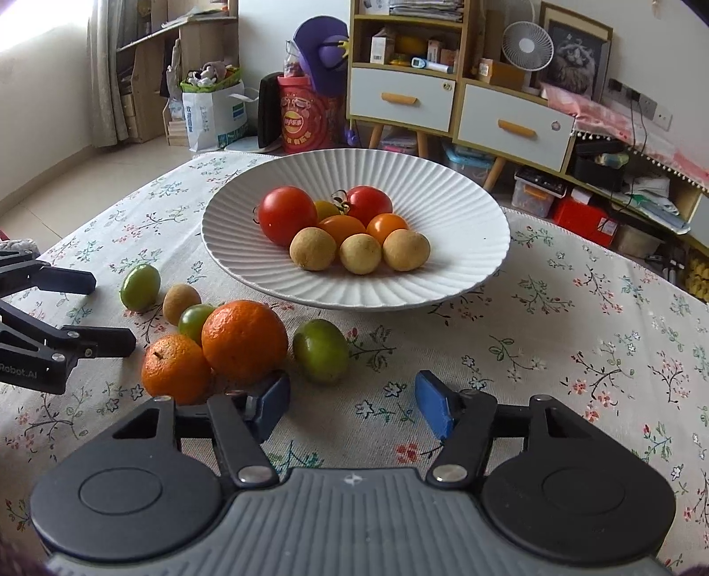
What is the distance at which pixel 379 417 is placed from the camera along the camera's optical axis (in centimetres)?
14.6

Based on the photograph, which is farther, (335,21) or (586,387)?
(335,21)

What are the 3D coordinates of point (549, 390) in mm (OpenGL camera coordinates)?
(111, -50, -157)

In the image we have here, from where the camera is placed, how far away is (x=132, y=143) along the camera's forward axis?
5.224ft

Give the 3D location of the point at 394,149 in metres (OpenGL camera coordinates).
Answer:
(0.152, 0.544, -1.090)

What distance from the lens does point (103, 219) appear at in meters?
0.284

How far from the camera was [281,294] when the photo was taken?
143mm

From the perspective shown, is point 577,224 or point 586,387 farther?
point 577,224

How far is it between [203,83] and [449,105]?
1034 millimetres

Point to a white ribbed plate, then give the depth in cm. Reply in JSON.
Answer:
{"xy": [461, 266], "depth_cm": 18.0}

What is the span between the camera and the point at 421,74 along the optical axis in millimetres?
833

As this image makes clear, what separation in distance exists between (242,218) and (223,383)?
0.117 m

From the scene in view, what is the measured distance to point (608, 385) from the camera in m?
0.156

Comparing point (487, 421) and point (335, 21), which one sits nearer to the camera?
point (487, 421)

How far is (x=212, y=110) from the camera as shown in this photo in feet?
3.915

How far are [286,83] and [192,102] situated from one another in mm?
488

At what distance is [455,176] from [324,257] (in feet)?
0.485

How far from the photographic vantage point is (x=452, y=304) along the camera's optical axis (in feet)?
0.662
